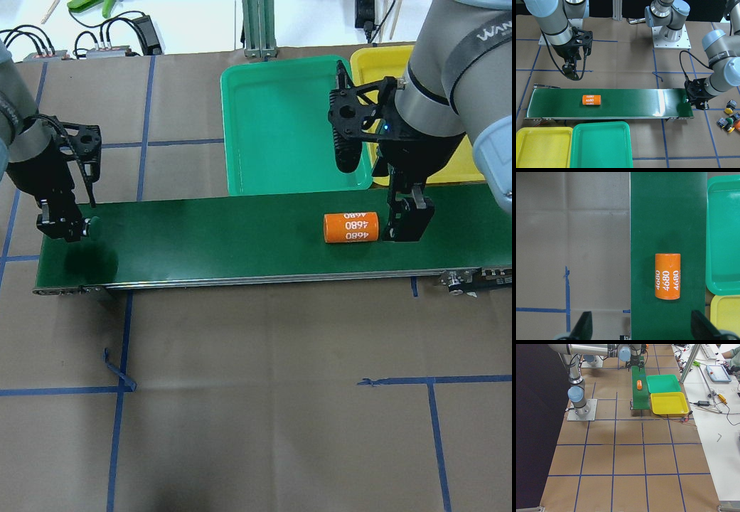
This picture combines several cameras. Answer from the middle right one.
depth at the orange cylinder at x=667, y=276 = 0.29 m.
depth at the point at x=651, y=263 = 0.32 m.
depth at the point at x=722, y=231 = 0.38 m.
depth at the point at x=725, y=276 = 0.38 m.
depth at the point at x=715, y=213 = 0.38 m.
